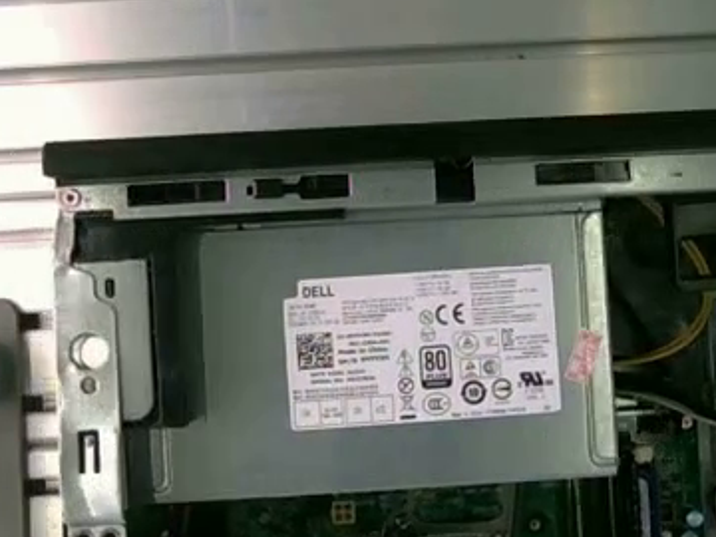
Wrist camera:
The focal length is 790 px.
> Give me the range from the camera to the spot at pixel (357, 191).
0.216 meters
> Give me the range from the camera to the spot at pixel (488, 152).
0.217 meters
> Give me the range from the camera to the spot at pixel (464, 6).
0.391 meters
